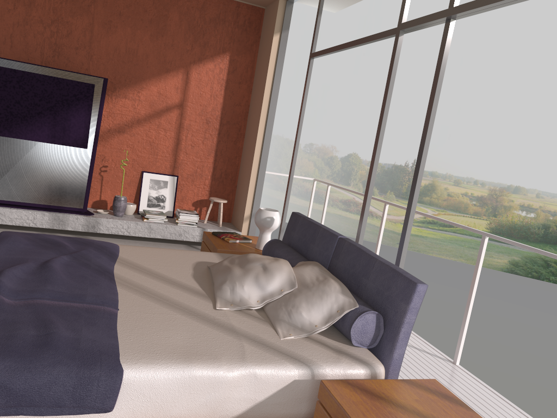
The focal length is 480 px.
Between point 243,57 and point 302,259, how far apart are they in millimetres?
3981

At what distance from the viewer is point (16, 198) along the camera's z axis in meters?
5.32

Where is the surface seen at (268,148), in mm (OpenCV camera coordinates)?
(-126, -750, 6022)

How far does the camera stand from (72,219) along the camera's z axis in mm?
5458

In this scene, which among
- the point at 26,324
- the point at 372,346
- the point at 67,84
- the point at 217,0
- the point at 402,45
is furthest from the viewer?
the point at 402,45

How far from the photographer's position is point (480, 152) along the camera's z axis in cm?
2067

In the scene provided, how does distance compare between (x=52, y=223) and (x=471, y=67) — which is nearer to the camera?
(x=52, y=223)

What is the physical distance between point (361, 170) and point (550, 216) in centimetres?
806

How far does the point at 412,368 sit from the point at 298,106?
20.8 meters

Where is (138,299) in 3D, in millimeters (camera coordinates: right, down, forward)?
(-709, 457, 2451)

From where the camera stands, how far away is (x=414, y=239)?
21.9m

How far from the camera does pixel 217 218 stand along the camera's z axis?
646cm

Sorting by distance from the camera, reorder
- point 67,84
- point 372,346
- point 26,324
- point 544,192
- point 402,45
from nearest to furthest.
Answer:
point 26,324
point 372,346
point 67,84
point 544,192
point 402,45

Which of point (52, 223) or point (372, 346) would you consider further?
point (52, 223)

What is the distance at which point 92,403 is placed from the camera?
5.53 feet

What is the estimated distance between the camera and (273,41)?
5.83 m

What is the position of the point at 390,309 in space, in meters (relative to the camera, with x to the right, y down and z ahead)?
(0.55, 0.49, 2.34)

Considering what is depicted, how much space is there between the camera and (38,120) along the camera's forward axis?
5.30m

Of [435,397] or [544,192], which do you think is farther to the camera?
[544,192]

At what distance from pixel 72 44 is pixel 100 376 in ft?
16.4

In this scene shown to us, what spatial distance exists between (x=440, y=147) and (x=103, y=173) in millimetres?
17963

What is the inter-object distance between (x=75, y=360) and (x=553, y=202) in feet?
71.5

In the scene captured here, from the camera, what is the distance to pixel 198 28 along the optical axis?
239 inches
